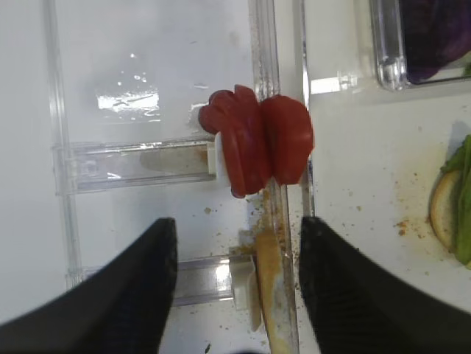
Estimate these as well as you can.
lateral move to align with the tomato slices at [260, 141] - 1.7 centimetres right
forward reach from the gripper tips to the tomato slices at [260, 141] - 13.1 centimetres
